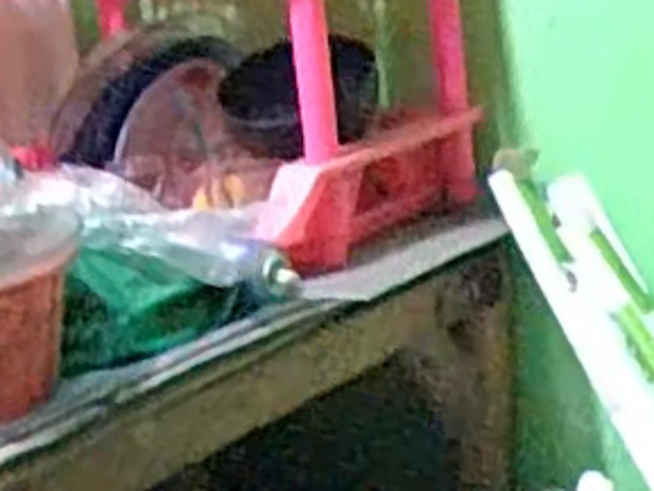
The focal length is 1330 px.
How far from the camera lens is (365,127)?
1124 mm

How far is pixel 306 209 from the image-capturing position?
3.415 ft

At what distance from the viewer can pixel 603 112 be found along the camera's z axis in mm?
1239

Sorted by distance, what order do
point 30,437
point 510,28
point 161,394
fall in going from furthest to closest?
point 510,28 > point 161,394 > point 30,437

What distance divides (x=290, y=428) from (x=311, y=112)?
0.831 ft

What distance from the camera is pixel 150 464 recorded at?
874 millimetres

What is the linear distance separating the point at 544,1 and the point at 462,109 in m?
0.13

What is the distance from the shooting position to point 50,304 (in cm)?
82.7

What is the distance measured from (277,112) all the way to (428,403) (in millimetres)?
293

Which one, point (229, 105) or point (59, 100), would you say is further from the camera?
point (59, 100)

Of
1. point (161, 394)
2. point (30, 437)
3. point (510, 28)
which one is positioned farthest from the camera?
point (510, 28)

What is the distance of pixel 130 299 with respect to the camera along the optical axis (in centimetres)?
90.5

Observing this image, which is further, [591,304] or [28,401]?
[591,304]

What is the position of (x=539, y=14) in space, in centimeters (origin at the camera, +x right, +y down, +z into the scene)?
(20.1, -21.8, 124.6)

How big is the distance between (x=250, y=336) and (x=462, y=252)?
31.0 centimetres

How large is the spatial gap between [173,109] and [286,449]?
1.153ft

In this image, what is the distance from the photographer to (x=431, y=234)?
1189 mm

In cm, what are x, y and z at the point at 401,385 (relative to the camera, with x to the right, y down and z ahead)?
(6.5, 12.1, 115.9)

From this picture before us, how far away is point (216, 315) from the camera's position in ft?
3.15

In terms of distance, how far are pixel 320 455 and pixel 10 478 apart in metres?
0.38

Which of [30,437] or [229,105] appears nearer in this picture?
[30,437]

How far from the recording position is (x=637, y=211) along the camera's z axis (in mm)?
1236

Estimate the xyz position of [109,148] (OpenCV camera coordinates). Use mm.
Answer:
(-196, -88, 1197)
